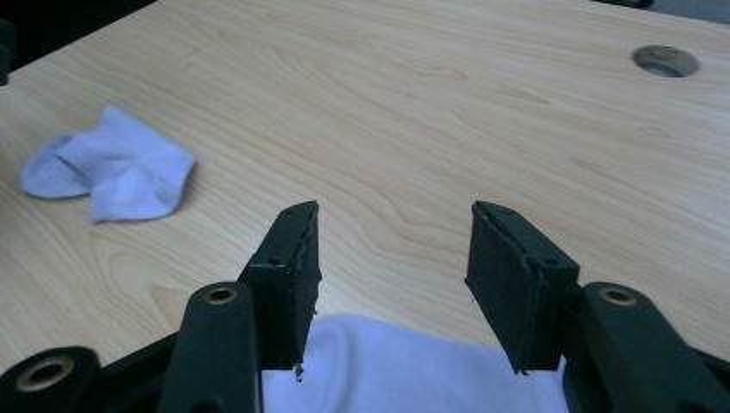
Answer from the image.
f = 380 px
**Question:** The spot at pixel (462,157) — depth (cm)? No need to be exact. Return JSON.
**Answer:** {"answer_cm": 27}

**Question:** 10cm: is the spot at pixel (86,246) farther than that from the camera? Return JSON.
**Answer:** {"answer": true}

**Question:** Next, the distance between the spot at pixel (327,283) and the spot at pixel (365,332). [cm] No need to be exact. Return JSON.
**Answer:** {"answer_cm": 4}

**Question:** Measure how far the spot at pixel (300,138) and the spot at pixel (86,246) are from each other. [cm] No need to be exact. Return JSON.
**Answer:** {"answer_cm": 16}

